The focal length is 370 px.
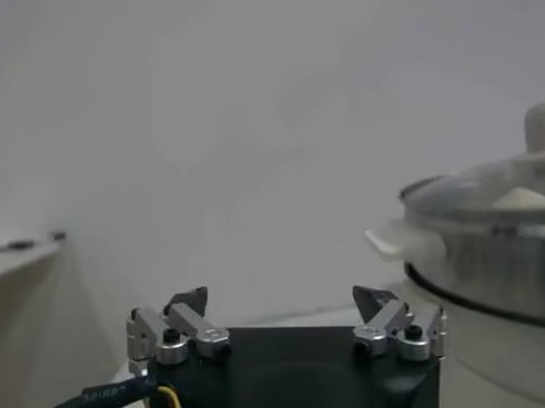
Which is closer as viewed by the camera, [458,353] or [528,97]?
[458,353]

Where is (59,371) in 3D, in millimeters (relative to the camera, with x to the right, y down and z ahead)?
(-386, 304, 641)

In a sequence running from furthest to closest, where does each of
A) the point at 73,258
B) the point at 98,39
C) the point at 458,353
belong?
the point at 73,258 → the point at 98,39 → the point at 458,353

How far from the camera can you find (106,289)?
0.627 meters

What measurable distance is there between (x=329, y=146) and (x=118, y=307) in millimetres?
458

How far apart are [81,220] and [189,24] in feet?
1.214

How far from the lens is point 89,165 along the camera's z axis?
0.603 metres

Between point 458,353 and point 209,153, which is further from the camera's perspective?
point 209,153

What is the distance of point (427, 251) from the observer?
0.907 ft

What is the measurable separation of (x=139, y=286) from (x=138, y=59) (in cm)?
38.1

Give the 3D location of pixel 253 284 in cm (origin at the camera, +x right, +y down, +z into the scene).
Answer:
(-3.3, 13.9, 63.0)

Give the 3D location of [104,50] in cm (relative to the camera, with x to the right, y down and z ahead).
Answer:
(-27.1, -24.8, 57.9)

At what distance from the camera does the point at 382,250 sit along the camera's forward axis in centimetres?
28.7

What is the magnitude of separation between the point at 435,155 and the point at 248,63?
34.2 cm

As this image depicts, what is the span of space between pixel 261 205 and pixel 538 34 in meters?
0.516

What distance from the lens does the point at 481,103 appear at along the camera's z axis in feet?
1.960

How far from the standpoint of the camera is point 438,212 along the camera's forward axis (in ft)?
0.870

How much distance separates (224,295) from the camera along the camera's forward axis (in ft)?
2.071

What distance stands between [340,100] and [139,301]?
0.483m

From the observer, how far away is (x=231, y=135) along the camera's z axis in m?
0.600

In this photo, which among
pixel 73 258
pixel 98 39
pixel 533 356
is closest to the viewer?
pixel 533 356

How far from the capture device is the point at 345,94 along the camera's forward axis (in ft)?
1.951
